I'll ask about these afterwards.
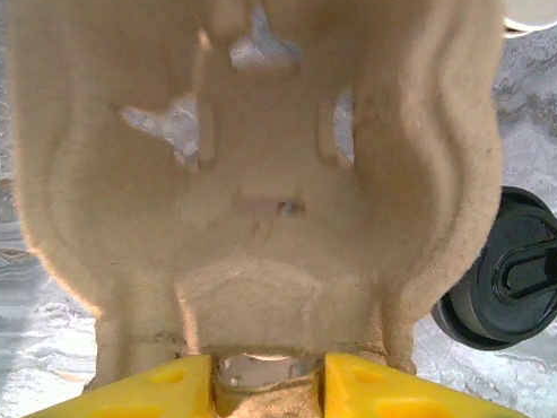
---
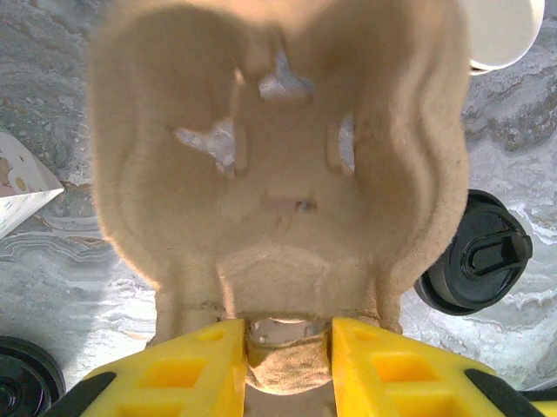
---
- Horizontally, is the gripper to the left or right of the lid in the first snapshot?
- Left
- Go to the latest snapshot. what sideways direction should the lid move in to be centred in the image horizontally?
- Left
